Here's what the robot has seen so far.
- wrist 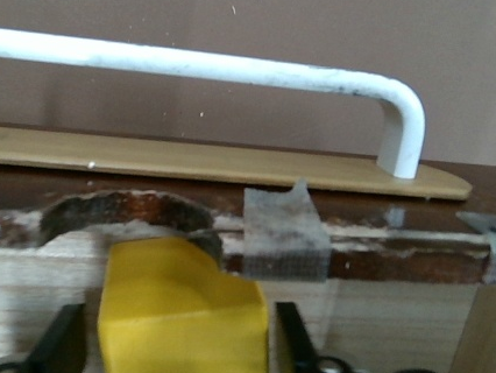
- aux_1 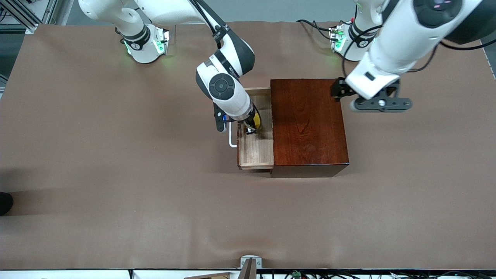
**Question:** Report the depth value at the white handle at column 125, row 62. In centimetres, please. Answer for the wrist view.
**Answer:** It's roughly 11.6 centimetres from the lens.

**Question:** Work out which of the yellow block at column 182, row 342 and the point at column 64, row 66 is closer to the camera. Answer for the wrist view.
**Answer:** Pretty sure it's the yellow block at column 182, row 342.

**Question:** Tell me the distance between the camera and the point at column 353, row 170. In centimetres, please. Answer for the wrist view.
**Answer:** It's about 14.3 centimetres away.

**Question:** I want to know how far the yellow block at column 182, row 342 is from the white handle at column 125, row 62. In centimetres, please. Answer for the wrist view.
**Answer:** roughly 8.2 centimetres

